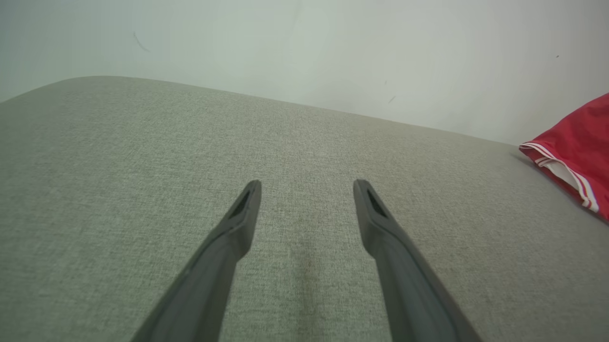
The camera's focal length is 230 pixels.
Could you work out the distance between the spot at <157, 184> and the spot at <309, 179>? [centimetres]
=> approx 11.7 cm
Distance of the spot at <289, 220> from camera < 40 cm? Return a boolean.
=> True
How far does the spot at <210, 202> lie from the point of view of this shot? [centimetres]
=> I'd say 16.5 cm.
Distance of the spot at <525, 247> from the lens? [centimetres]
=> Estimated at 19.2 cm.
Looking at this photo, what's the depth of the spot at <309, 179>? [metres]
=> I'd say 0.203 m.
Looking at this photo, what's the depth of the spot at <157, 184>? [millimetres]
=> Estimated at 169 mm.
